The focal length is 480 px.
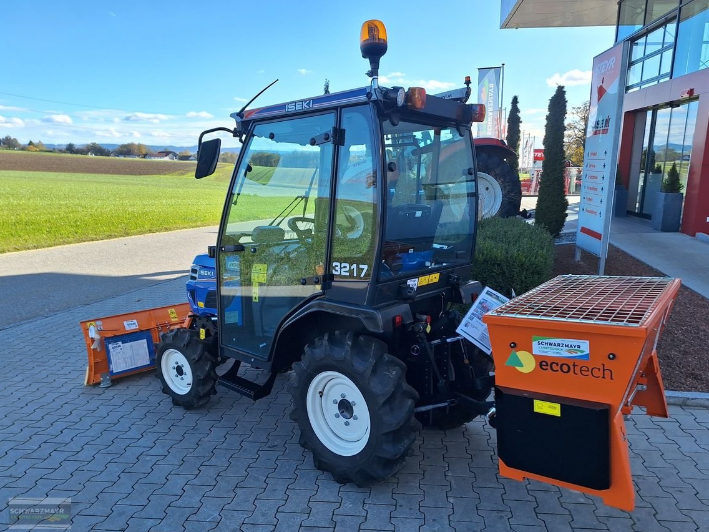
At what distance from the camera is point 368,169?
280 cm

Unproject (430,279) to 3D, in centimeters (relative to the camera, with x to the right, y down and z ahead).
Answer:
(51, 9, 320)

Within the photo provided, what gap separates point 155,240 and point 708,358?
13.9 m

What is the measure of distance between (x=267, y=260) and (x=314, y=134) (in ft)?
3.12

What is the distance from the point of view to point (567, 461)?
2250mm

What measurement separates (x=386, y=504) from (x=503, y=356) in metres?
1.21

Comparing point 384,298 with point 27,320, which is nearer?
point 384,298

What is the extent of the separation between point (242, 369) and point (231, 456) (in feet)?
5.47

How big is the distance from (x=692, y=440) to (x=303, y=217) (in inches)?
127

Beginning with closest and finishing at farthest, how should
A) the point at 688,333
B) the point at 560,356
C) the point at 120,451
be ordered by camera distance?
the point at 560,356 < the point at 120,451 < the point at 688,333

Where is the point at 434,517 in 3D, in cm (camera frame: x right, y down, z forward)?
(45, 143, 269)

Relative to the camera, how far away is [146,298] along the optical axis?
26.2 ft

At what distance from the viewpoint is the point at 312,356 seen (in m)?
2.93

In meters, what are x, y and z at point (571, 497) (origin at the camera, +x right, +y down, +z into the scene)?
(1.31, 1.40, 2.85)

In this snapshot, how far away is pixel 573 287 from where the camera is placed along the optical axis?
3.11m

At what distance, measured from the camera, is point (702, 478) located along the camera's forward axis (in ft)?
9.82

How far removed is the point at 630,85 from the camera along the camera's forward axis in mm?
14005

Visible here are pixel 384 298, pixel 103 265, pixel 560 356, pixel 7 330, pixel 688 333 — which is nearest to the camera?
pixel 560 356

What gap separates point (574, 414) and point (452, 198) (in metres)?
1.69

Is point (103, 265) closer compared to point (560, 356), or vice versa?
point (560, 356)

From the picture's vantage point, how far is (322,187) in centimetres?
306

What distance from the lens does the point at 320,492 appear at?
2961mm

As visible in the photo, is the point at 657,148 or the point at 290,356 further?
the point at 657,148
